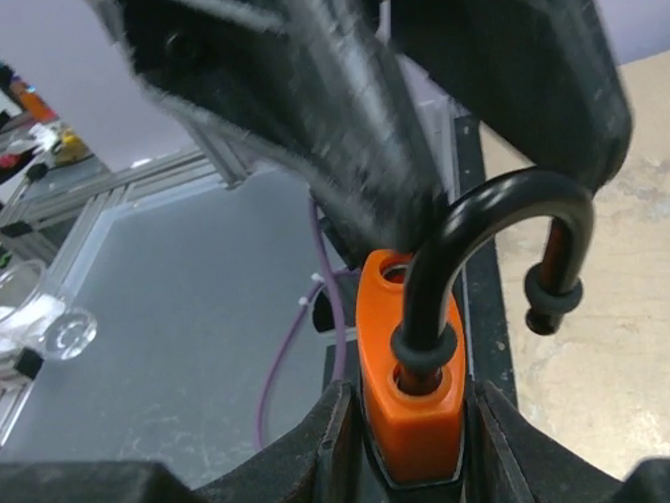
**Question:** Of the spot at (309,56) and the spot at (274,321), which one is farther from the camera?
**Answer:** the spot at (274,321)

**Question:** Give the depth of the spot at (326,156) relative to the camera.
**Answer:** 0.088 metres

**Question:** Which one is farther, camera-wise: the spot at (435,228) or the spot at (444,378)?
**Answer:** the spot at (444,378)

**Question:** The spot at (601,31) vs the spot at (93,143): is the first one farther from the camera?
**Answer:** no

